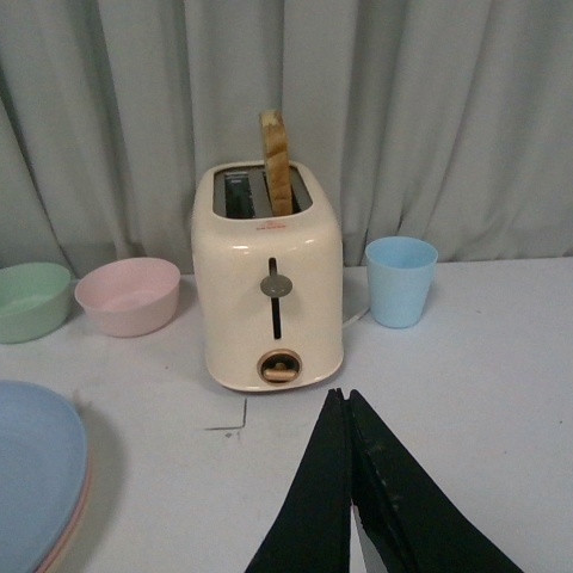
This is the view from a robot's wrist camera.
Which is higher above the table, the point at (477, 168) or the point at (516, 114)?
Of the point at (477, 168) and the point at (516, 114), the point at (516, 114) is higher.
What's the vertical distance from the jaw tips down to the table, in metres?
To bring its tips level with the table, the hand must descend 0.247 m.
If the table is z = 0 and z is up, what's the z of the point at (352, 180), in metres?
Measured up from the table, the point at (352, 180) is at 0.135 m.
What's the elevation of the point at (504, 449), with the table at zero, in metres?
The point at (504, 449) is 0.000 m above the table.
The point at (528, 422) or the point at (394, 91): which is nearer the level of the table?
The one that's lower is the point at (528, 422).
